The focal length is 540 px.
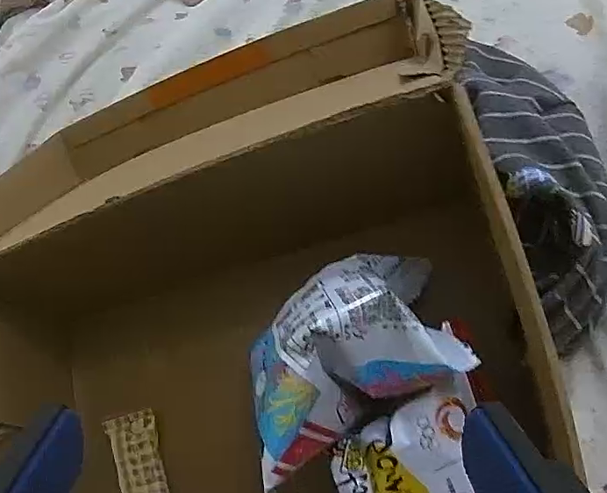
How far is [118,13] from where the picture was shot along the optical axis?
2.122 feet

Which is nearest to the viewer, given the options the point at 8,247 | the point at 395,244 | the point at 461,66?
the point at 461,66

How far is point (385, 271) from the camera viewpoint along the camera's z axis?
0.251 meters

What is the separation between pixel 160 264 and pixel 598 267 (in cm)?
22.8

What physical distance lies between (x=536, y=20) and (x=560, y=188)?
210 millimetres

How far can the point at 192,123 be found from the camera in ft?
1.296

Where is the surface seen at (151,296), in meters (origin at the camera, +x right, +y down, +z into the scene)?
(-0.096, 0.031, 0.332)

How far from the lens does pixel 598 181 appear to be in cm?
25.1

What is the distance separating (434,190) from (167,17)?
0.539 metres

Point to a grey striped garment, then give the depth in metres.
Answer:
(549,182), 0.236 metres

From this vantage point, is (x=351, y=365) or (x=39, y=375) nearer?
(x=351, y=365)

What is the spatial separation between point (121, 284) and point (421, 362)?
0.646ft

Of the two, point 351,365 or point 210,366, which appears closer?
point 351,365

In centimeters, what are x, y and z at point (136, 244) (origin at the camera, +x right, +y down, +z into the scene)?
(-8.6, -0.1, 26.9)

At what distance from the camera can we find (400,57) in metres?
0.358

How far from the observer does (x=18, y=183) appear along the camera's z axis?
346 millimetres

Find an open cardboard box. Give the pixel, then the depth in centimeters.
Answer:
(207, 199), 24.3 centimeters

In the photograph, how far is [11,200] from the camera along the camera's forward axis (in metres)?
0.335

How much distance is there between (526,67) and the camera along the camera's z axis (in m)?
0.311
